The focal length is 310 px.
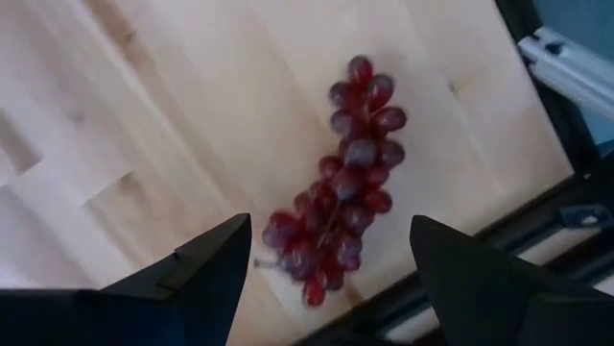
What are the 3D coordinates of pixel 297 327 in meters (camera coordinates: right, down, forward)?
(-0.009, 0.123, 0.252)

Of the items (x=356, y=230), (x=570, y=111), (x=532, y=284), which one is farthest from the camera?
(x=570, y=111)

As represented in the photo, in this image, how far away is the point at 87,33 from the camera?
7.93 inches

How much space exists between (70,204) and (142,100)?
0.094m

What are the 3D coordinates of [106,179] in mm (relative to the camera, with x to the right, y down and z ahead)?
(-145, 3, 221)

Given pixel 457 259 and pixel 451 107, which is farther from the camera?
pixel 451 107

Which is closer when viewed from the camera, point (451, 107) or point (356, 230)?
point (356, 230)

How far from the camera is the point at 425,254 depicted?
9.6cm

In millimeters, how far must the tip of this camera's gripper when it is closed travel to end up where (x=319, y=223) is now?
90

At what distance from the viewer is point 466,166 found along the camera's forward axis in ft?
0.766

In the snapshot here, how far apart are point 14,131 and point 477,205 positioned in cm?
33.8

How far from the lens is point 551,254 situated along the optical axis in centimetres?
23.6

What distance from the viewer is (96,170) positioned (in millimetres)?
219

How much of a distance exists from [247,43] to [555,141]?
0.239m

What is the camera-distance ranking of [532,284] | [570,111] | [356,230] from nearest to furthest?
[532,284] → [356,230] → [570,111]

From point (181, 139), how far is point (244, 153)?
44mm

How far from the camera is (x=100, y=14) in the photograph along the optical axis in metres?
0.200

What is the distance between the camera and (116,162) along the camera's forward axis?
0.719 feet

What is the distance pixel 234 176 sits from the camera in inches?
8.87

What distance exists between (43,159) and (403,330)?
0.952ft

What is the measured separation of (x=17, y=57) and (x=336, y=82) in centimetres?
21.1

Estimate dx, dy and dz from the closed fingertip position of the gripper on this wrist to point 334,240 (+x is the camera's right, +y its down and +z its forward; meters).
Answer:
(0.006, 0.022, 0.088)

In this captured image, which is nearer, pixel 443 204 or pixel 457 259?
pixel 457 259

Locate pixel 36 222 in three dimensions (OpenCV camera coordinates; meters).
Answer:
(-0.199, 0.034, 0.224)

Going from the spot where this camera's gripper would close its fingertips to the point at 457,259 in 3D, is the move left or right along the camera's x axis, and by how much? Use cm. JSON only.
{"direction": "right", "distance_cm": 2.8}

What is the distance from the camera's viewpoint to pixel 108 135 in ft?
0.706

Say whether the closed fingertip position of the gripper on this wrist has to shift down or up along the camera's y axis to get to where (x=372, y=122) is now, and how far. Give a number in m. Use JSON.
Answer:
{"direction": "up", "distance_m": 0.053}
